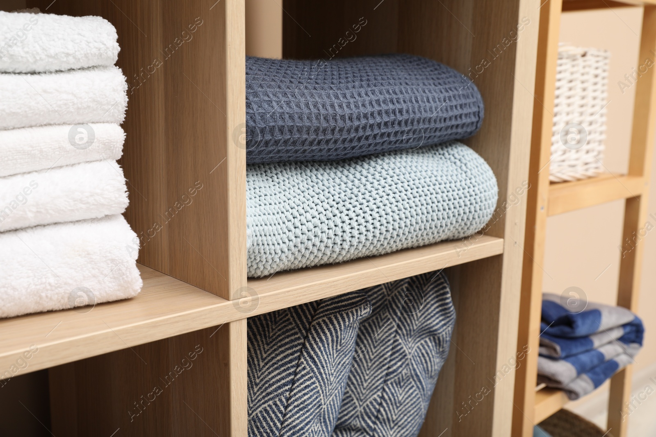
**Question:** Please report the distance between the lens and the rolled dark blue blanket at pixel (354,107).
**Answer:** 93.8 centimeters.

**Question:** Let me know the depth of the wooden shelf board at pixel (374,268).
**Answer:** 96.2 centimeters.

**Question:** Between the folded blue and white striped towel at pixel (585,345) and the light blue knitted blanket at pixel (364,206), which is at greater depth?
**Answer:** The folded blue and white striped towel.

